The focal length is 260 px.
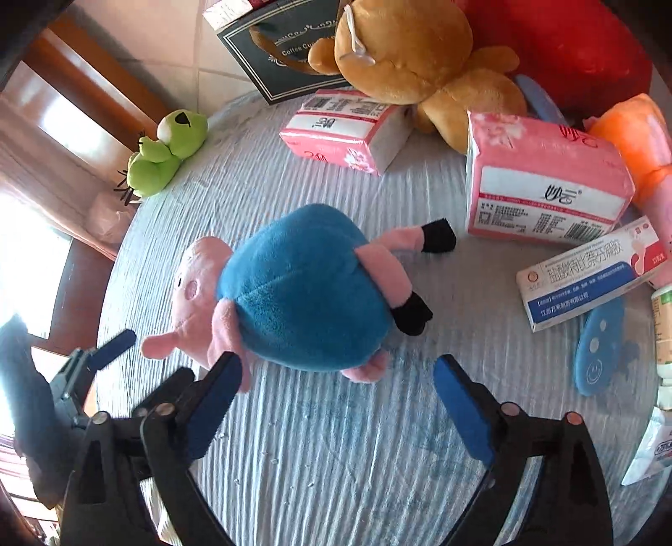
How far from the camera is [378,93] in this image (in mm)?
159

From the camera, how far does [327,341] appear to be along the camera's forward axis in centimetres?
11.5

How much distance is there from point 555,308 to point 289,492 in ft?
0.723

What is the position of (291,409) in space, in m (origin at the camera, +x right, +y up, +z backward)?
(-0.031, -0.089, -0.168)

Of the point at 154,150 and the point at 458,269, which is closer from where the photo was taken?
the point at 458,269

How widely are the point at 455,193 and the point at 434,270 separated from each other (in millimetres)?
69

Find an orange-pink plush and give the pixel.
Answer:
[643, 139]

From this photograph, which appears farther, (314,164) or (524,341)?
(314,164)

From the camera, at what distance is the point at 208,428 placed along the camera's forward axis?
71 millimetres

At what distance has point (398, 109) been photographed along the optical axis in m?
0.176

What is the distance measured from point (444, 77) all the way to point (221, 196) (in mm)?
285

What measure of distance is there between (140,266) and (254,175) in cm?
25.0

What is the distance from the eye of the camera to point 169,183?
1.349 ft

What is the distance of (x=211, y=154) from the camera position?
0.371 m

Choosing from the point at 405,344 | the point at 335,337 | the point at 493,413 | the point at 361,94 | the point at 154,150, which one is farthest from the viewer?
the point at 154,150

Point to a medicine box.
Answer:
[588, 277]

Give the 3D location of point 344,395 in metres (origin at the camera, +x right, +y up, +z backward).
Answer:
(0.006, -0.073, -0.159)

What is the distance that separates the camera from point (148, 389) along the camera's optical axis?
23.6 centimetres

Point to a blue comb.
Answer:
(597,349)

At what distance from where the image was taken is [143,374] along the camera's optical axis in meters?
0.249
